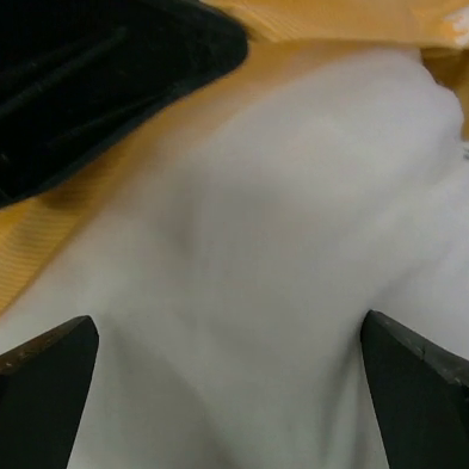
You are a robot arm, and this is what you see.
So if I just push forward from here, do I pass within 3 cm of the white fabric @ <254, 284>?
Yes
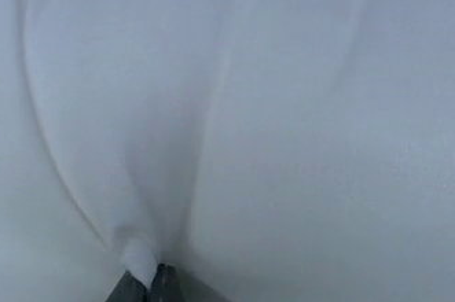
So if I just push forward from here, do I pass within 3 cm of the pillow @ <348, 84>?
No
